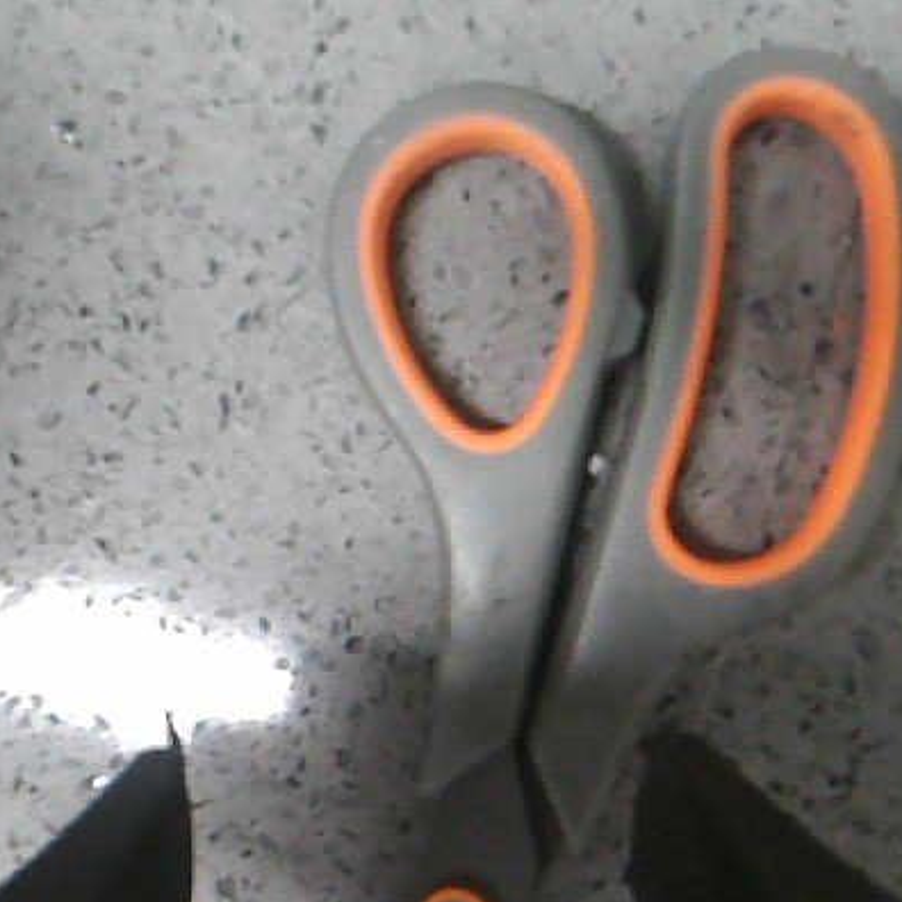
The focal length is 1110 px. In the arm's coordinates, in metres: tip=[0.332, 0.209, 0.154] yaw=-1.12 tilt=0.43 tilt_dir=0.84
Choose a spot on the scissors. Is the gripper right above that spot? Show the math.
Scissors: at (563, 645)
Where the gripper would land: (466, 768)
Gap right in the image ≈ 0.013 m
Gap up in the image ≈ 0.016 m
Image right, in the arm's axes = (cos(yaw), sin(yaw)) = (cos(-1.12), sin(-1.12)) = (0.436, -0.900)
Image up, in the arm's axes = (-sin(yaw), cos(yaw)) = (0.900, 0.436)
Move = gap right · image right + gap up · image up = 0.013 · (0.436, -0.900) + 0.016 · (0.900, 0.436) = (0.020, -0.005) m
New position = tip + move = (0.332, 0.209) + (0.020, -0.005) = (0.352, 0.204) m
Distance to move = √(0.020² + (-0.005)²) = 0.021 m
Lined up (within 0.02 m)? 0.021 ≥ 0.02, so no
